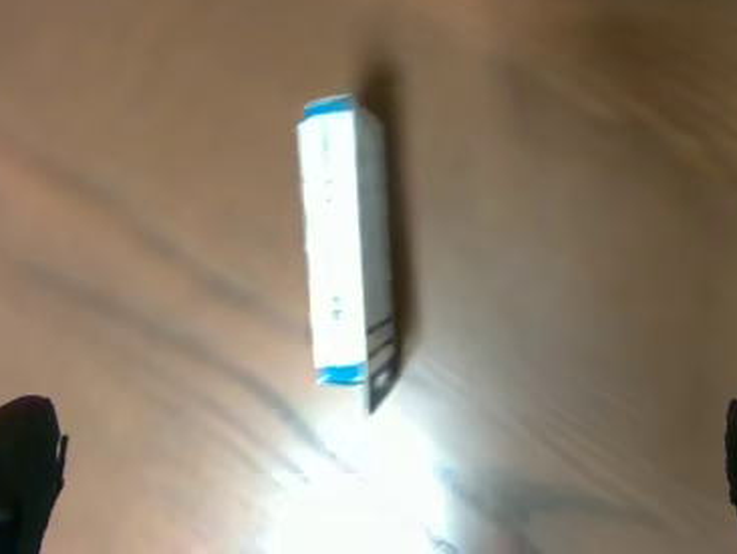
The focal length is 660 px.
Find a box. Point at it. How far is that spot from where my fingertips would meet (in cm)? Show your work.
Where the fingertips would meet: at (398, 424), depth ≈ 9.5 cm
Box: at (343, 240), depth ≈ 30.5 cm
Ahead = object depth − fingertip depth = 30.5 − 9.5 = 21.0 cm
Right of the fingertips ≈ -2.8 cm
Down from the fingertips ≈ -1.1 cm
Straight-line distance = √(ahead² + right² + down²) = √(21.0² + (-2.8)² + (-1.1)²) = 21.2 cm
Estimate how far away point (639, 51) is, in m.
0.37
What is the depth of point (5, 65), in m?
0.41
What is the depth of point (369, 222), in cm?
32.2
